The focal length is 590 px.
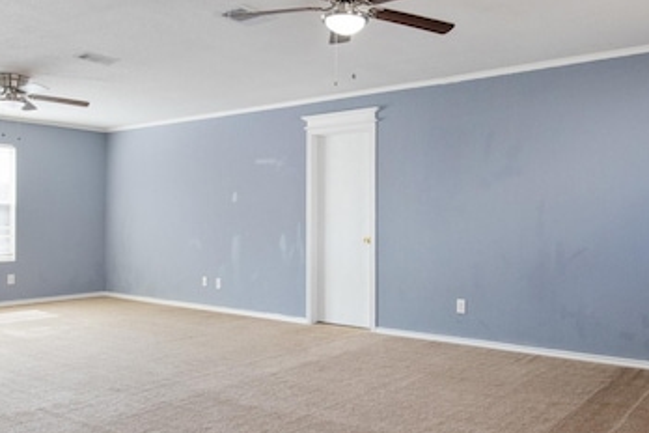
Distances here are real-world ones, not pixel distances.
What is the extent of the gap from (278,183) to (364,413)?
12.8 ft

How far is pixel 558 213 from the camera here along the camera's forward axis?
16.5 feet

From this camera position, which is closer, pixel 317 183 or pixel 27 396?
pixel 27 396

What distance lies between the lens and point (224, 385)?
14.2ft

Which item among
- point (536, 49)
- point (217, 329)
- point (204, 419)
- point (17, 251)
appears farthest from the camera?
point (17, 251)

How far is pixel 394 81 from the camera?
5888 mm

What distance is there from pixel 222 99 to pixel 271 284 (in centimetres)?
225

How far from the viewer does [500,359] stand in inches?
196

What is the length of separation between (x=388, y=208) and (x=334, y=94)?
4.72ft

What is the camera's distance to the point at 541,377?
14.4ft

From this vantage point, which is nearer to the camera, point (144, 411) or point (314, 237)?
point (144, 411)

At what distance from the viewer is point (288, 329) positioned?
648cm

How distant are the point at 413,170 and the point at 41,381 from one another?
3759 millimetres

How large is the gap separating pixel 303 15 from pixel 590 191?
278cm

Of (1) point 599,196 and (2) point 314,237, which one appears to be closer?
(1) point 599,196

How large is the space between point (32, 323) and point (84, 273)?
2.22 m

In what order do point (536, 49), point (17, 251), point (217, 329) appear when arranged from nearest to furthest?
point (536, 49)
point (217, 329)
point (17, 251)

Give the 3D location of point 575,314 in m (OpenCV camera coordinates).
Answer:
(2.16, 0.84, 4.92)

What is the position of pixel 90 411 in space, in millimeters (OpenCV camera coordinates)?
(-1476, 1241, 3789)

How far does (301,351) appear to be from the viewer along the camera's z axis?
5382mm

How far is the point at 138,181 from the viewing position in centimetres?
879

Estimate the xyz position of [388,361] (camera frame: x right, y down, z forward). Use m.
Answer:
(0.56, 1.24, 4.99)

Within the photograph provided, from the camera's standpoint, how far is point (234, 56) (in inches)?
196
